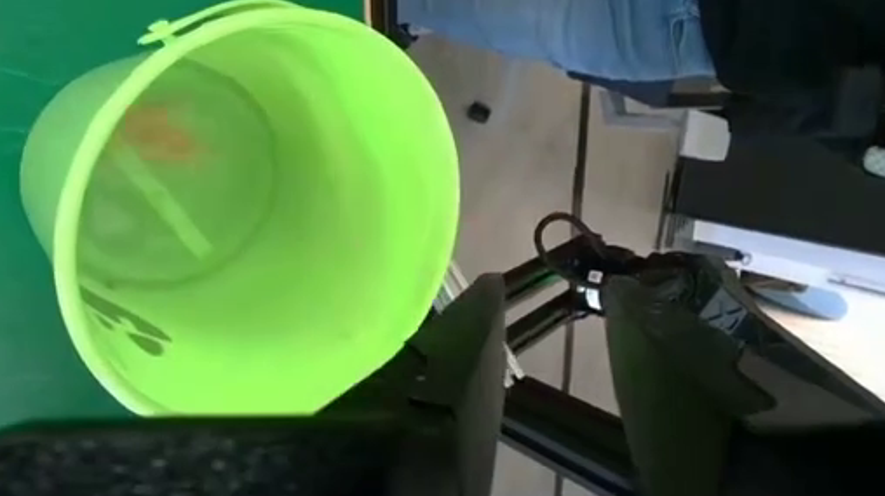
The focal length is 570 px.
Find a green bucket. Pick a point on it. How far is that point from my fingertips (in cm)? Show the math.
Where the fingertips would meet: at (559, 299), depth ≈ 11.0 cm
Green bucket: at (241, 166), depth ≈ 28.8 cm
Forward = object depth - fingertip depth = 28.8 - 11.0 = 17.8 cm
Right of the fingertips ≈ -14.6 cm
Down from the fingertips ≈ -3.7 cm
Distance = √(forward² + right² + down²) = √(17.8² + (-14.6)² + (-3.7)²) = 23.3 cm
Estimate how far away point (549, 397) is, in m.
0.325
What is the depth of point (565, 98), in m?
1.959
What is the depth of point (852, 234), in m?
2.415
